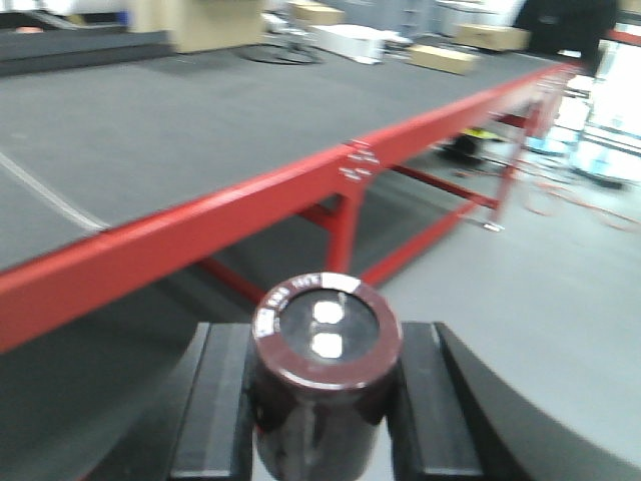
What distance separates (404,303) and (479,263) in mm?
444

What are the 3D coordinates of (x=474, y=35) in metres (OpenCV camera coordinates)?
(0.652, -0.803, 2.125)

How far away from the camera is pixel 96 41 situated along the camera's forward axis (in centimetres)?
136.4

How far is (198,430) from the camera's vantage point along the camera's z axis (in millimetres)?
84

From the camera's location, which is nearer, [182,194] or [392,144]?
[182,194]

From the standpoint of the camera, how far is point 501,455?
7.3 centimetres

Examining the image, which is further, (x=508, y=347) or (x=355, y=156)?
(x=508, y=347)

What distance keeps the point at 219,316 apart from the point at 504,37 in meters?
1.90

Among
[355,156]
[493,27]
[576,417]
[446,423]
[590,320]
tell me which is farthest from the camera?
[493,27]

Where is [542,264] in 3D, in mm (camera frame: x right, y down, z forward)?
(888, 159, 2004)

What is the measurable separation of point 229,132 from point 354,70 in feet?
1.88

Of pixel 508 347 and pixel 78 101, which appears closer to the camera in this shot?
pixel 78 101

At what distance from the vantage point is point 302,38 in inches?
55.78

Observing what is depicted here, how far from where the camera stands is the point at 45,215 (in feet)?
2.38

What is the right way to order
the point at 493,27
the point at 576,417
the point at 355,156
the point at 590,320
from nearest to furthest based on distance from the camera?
the point at 355,156
the point at 576,417
the point at 590,320
the point at 493,27

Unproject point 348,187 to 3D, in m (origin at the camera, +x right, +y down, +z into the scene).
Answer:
(0.057, -0.075, 1.019)

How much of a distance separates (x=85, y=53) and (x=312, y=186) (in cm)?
85.6

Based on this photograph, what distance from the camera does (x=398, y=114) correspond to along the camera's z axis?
139.1 cm

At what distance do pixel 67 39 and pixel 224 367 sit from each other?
52.89 inches

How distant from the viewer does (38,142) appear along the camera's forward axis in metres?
0.97

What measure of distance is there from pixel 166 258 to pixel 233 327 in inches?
27.74

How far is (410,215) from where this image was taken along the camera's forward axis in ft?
7.37

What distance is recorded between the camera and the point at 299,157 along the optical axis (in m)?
1.04
